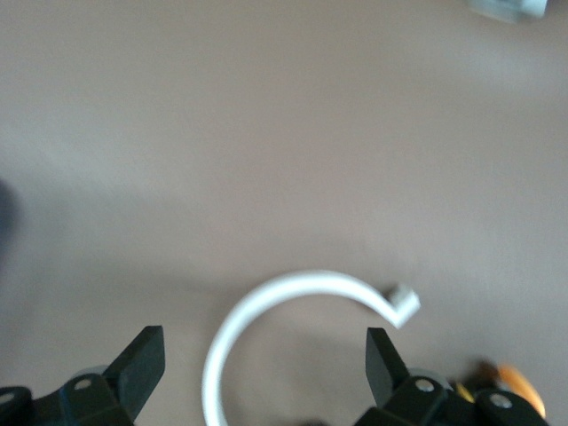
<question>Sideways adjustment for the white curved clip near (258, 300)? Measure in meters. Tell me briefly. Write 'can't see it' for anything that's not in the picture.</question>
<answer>Probably 0.009 m left.</answer>
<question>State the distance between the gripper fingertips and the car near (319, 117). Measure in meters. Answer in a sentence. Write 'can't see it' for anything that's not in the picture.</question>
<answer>can't see it</answer>
